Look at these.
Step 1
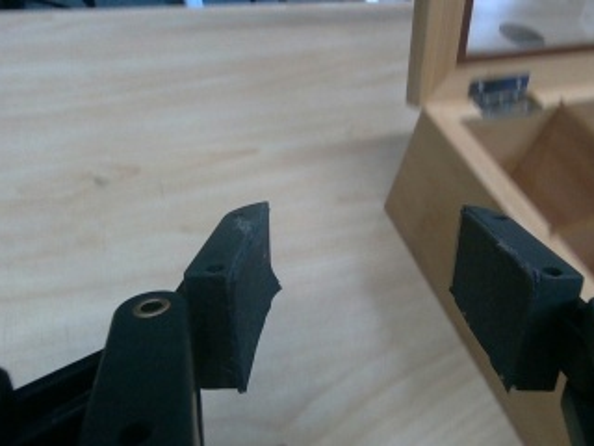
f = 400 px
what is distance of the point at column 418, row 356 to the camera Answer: Close to 187 mm.
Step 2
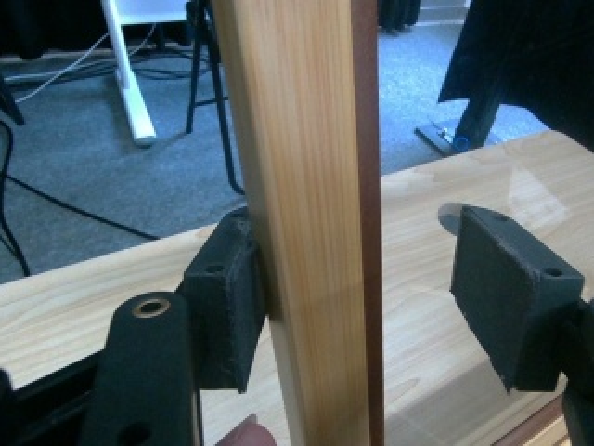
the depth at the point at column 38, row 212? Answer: About 1153 mm.
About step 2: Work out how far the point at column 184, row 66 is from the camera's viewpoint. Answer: About 1745 mm from the camera.
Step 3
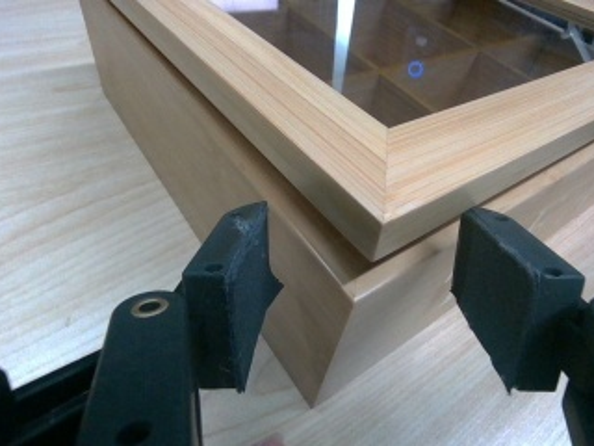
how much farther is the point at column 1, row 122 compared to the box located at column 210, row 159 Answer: Looks like 103 mm.
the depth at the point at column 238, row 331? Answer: The camera is 75 mm from the point at column 238, row 331.
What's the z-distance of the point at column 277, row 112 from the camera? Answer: Estimated at 91 mm.
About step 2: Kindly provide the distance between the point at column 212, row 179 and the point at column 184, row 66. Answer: It comes to 735 mm.
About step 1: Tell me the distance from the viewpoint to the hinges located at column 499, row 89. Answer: Around 194 mm.
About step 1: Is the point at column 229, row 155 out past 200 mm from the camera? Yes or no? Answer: Yes.
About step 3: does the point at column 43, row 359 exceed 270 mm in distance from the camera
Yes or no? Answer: No.
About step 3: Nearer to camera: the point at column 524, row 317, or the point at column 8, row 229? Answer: Should be the point at column 524, row 317.
